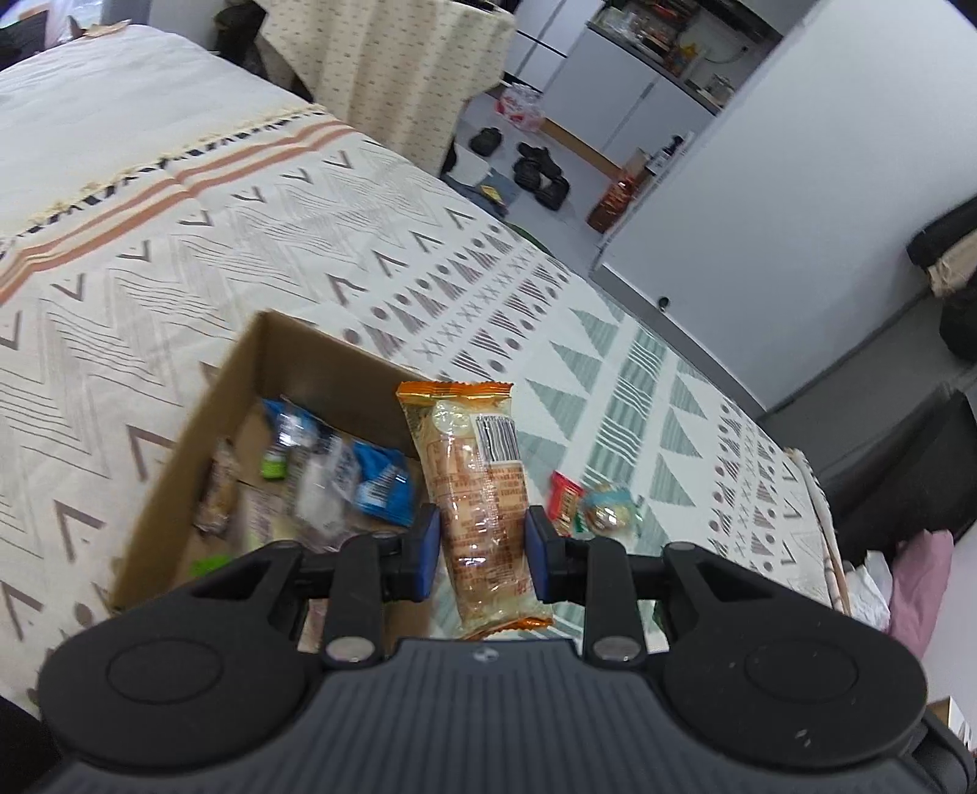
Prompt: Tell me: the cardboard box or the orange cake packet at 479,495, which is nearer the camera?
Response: The orange cake packet

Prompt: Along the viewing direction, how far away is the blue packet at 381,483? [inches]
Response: Around 11.8 in

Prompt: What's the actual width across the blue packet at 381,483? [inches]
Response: Around 1.5 in

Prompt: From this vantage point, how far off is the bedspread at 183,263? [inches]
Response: Around 14.2 in

